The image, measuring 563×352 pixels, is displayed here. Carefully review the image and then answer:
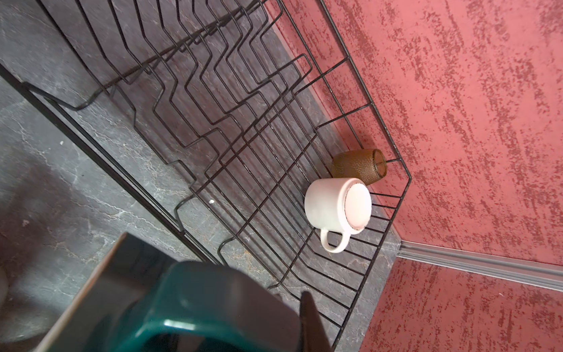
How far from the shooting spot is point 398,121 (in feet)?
1.353

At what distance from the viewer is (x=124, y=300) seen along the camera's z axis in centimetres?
6.8

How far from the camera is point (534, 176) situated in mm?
336

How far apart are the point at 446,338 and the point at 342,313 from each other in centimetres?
22.2

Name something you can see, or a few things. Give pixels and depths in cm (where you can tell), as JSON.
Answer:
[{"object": "amber glass", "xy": [356, 166]}, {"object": "bottom-up white mug", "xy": [331, 205], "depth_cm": 34.4}, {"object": "dish rack", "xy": [233, 95], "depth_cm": 35.8}]

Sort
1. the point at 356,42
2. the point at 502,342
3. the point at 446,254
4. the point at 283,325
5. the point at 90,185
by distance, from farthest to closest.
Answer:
the point at 446,254, the point at 502,342, the point at 356,42, the point at 90,185, the point at 283,325

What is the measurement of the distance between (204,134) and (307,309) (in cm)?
28.9

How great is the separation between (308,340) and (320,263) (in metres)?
0.397

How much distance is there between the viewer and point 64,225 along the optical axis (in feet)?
0.805

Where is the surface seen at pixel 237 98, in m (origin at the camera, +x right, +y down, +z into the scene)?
(-0.069, -0.114, 0.361)

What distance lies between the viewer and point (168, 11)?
0.316 meters

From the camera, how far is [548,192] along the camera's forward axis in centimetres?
34.0

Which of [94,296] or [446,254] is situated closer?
[94,296]

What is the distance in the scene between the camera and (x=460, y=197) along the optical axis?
440mm

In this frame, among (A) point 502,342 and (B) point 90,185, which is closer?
(B) point 90,185

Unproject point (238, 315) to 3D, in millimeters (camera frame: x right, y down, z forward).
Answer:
(-10, 30, 52)

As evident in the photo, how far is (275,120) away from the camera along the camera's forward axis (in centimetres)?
40.0

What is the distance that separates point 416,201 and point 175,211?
498 mm
